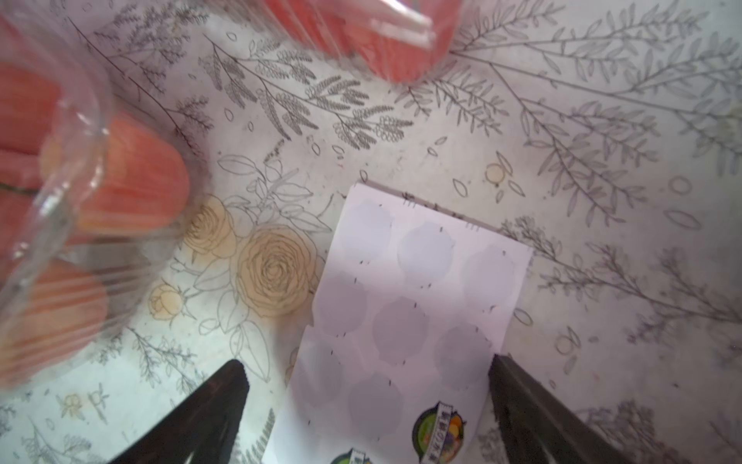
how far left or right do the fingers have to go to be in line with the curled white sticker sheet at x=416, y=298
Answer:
Looks like 1.9 cm right.
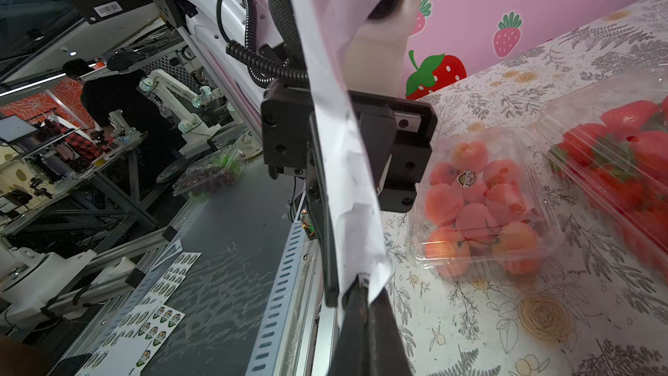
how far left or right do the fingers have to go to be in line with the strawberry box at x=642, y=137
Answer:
Looks like 24.5 cm right.
